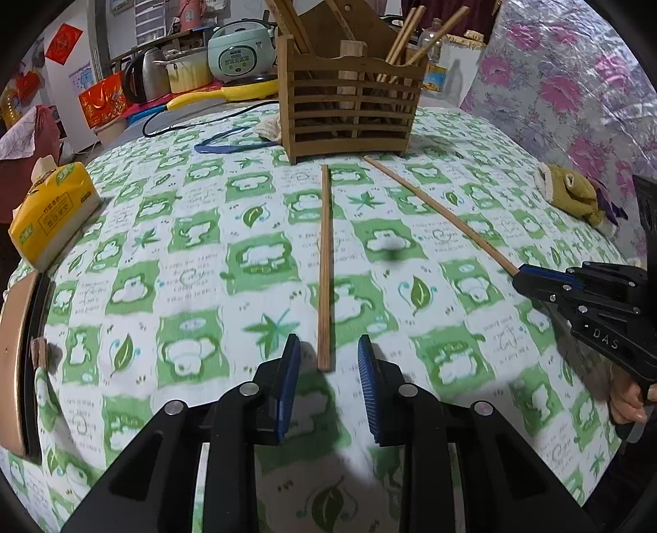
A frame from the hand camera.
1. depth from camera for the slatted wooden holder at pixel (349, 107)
roughly 8.3 in
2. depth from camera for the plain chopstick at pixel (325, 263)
roughly 6.4 in
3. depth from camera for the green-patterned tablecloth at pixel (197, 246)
roughly 6.5 in
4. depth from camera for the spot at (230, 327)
roughly 5.1 in
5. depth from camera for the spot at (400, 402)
roughly 2.9 in
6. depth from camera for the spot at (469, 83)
roughly 22.0 in
